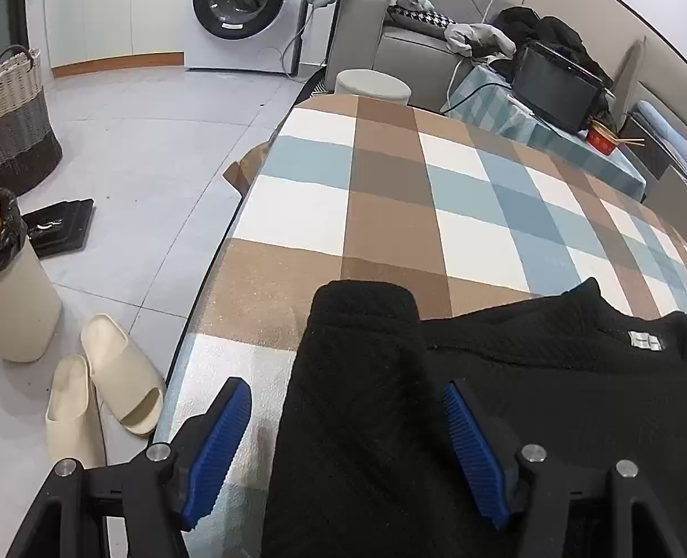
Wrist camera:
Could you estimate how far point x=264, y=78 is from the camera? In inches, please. Roughly 67.0 inches from the viewpoint.
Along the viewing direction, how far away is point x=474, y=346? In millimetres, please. Looks like 177 millimetres.
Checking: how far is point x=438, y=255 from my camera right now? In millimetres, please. Roughly 238 millimetres from the viewpoint.
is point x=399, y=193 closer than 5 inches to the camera nope
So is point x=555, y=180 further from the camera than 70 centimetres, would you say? nope
